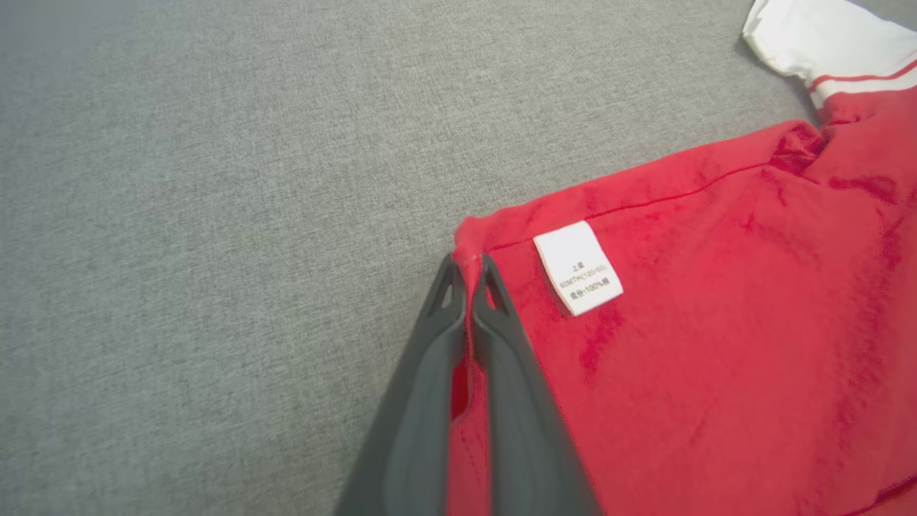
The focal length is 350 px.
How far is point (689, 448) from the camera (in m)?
0.115
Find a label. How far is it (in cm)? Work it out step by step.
Position in the image: (577, 266)
Opposite edges: (559, 229), (597, 305)
Apparent size = sqrt((597 - 559)**2 + (305 - 229)**2) = 85 px
Physical size ~ 3.2 cm
Depth = focal length * physical size / apparent size = 350 * 3.2 / 85 = 13.2 cm
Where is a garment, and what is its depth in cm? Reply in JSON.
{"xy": [731, 377], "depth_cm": 12.5}
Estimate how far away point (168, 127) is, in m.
0.152
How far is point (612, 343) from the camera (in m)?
0.126
